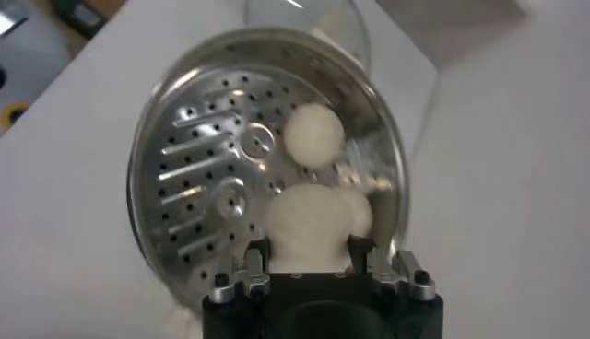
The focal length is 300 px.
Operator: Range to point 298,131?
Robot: Approx. 34.0 cm
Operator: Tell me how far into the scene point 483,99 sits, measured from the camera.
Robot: Approx. 63.5 cm
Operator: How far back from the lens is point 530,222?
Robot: Approx. 45.0 cm
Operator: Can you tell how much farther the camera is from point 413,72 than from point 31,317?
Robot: Approx. 38.9 cm
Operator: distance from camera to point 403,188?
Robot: Approx. 35.8 cm
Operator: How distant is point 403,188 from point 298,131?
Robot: Approx. 14.1 cm
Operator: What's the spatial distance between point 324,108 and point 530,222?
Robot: Approx. 36.4 cm
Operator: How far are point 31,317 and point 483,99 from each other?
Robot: Approx. 82.2 cm
